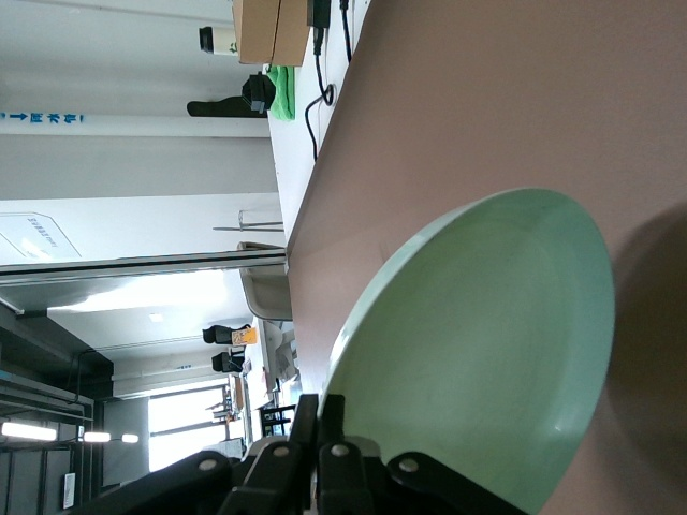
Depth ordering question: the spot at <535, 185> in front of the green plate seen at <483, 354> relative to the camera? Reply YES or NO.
NO

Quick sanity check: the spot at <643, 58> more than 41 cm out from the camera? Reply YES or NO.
NO

